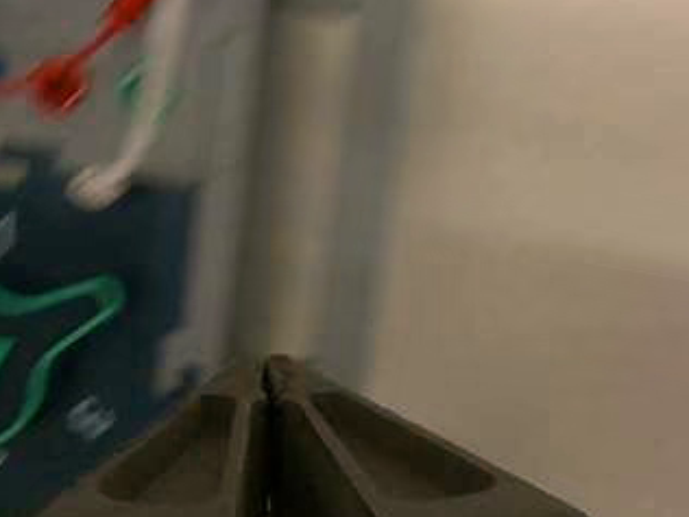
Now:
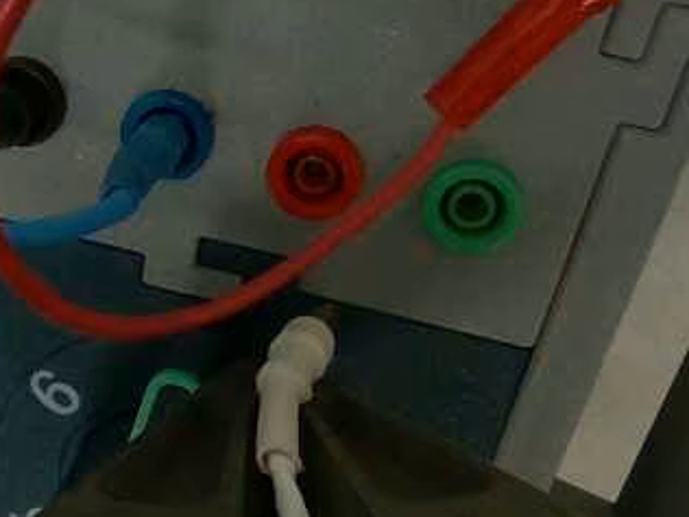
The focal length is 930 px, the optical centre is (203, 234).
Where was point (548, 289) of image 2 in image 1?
[200, 139]
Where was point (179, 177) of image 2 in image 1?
out of view
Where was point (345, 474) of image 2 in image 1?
on the gripper
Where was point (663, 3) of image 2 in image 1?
out of view
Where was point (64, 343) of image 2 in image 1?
out of view
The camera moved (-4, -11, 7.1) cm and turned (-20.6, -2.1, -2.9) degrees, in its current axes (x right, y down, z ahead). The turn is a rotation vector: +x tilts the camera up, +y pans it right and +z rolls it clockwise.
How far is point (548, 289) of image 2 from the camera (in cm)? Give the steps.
Same point in image 1: (200, 139)
Lens distortion: small
Without the rotation = (200, 139) rotated by (20.6, 2.1, 2.9) degrees = (251, -228)
Disparity in y = -228 - 289 = -517 px
Pixels from centre = -228 - 234 = -462 px
Depth = (focal length * move down - pixels from centre * move ahead) / disparity = (930 * (-11) - (-462) * 7.1) / (-517) = (-10230 - (-3280.2)) / (-517) = -6949.8 / (-517) = 13.4 cm
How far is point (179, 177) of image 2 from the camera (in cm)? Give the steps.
Same point in image 1: out of view, so can't triangulate
Depth: about 13.7 cm
